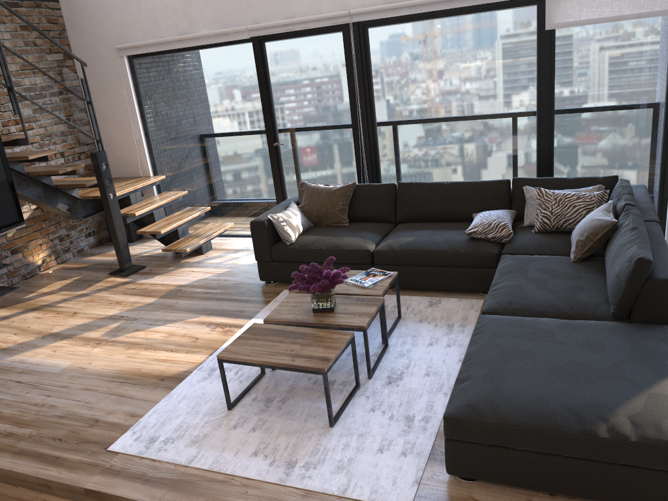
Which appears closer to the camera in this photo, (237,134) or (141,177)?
(237,134)

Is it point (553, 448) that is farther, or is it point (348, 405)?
point (348, 405)

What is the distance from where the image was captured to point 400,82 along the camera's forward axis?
17.3 feet

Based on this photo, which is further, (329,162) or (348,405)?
(329,162)

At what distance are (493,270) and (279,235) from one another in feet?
5.86

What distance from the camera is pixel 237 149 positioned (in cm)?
612

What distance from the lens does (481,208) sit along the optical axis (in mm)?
4752

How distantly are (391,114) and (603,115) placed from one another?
1798 millimetres

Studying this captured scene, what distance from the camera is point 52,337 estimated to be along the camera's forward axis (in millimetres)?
4487

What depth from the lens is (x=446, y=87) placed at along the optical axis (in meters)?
5.12

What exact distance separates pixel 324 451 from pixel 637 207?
108 inches

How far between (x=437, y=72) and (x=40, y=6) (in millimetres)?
4175

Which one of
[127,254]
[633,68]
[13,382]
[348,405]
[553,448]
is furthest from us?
[127,254]

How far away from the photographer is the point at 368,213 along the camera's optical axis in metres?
5.15

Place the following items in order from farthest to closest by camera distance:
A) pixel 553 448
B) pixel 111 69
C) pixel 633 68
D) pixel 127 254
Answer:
pixel 111 69 → pixel 127 254 → pixel 633 68 → pixel 553 448

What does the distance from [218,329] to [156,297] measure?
1049 millimetres

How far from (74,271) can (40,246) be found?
457 millimetres

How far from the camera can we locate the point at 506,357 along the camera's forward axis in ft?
8.96

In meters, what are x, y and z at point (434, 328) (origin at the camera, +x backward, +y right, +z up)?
(-3.89, 0.68, -0.46)

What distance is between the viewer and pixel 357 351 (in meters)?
3.71

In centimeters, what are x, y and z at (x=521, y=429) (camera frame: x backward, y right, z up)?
(-230, 75, -68)

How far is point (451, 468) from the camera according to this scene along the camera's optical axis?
2.50 metres

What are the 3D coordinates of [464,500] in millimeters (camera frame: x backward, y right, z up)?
(-2424, 545, -1011)
